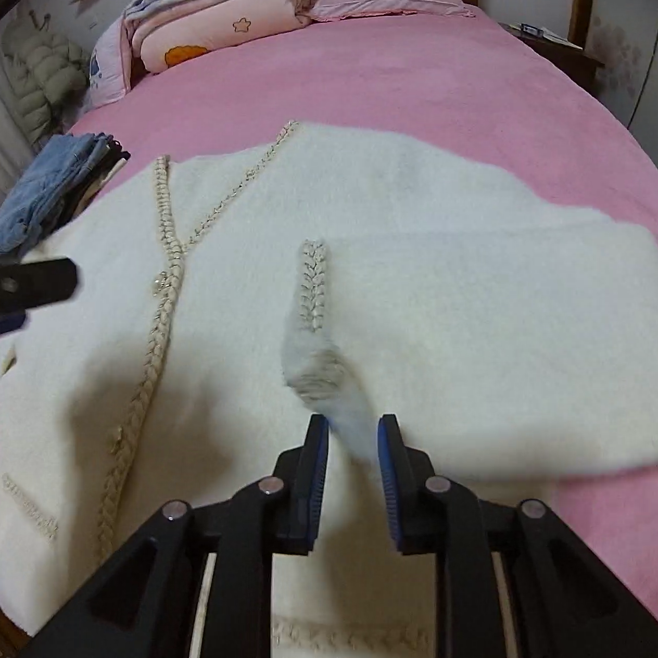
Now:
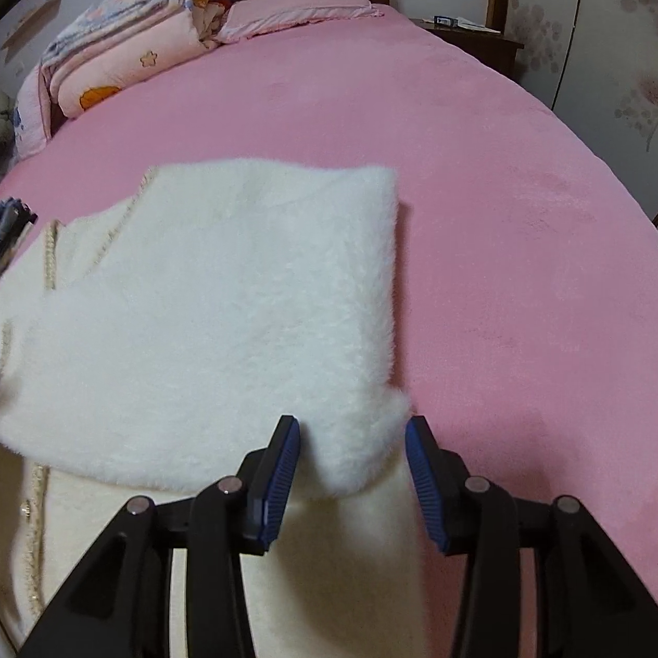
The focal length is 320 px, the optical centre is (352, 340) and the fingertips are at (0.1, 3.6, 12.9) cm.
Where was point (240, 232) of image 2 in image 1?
[401, 200]
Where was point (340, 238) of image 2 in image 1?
[489, 227]
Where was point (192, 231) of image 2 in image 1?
[348, 185]
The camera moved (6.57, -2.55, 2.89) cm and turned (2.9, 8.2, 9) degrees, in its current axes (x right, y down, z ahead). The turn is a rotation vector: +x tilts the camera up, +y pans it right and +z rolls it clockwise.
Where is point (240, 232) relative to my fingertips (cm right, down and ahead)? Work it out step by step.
In image 1: (401, 200)
Lens distortion: too large to triangulate
Estimated depth ≈ 19.5 cm
Right of the camera ≈ -7.4 cm
Down from the camera ≈ -7.1 cm
From the fingertips = (right, down, depth) − fingertips = (-7.4, -7.1, 19.5) − (0.1, 3.6, 12.9) = (-7.5, -10.7, 6.6) cm
Between the fingers? no
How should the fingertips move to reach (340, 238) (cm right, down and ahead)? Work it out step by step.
In image 1: (489, 227)
Lens distortion: too large to triangulate
Estimated depth ≈ 16.8 cm
Right of the camera ≈ -0.7 cm
Down from the camera ≈ -5.6 cm
From the fingertips = (right, down, depth) − fingertips = (-0.7, -5.6, 16.8) − (0.1, 3.6, 12.9) = (-0.8, -9.2, 3.9) cm
Between the fingers? no
